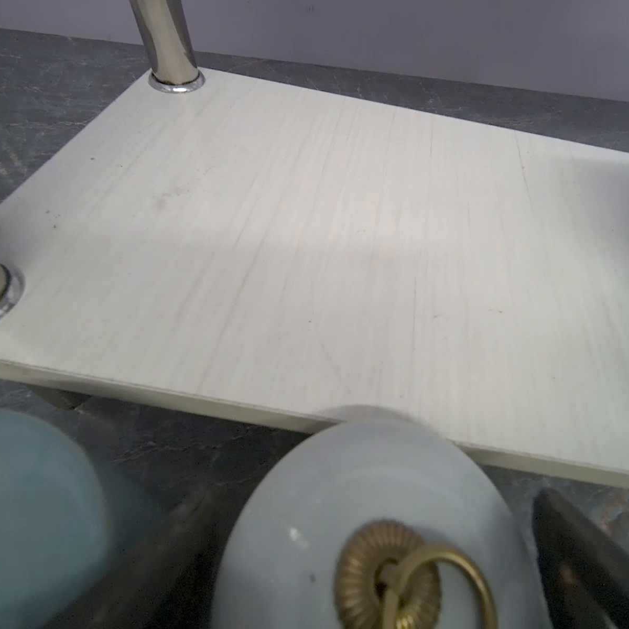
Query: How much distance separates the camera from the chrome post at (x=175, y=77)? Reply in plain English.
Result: About 20.5cm.
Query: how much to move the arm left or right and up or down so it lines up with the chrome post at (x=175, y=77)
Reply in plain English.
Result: 11.1cm to the left and 10.9cm up in the end effector's frame.
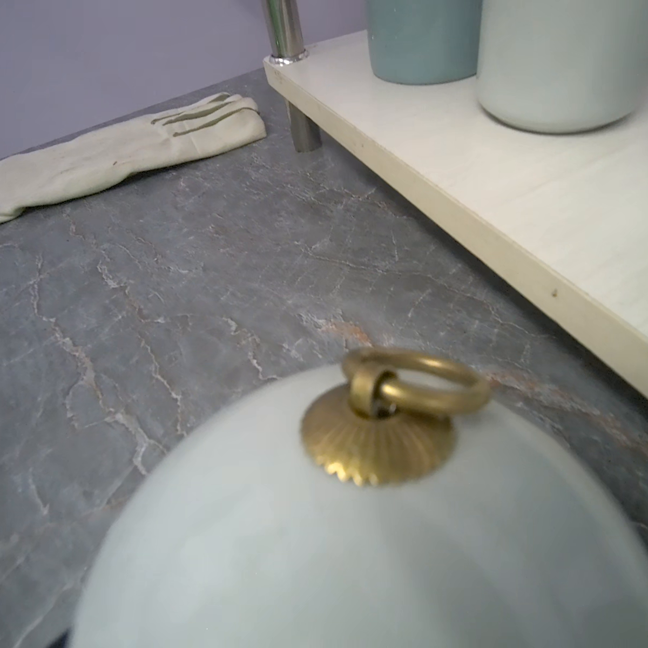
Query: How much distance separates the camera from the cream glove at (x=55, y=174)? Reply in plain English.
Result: About 31.1cm.
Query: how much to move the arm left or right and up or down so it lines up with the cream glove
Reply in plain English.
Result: 26.7cm to the left and 5.0cm up in the end effector's frame.
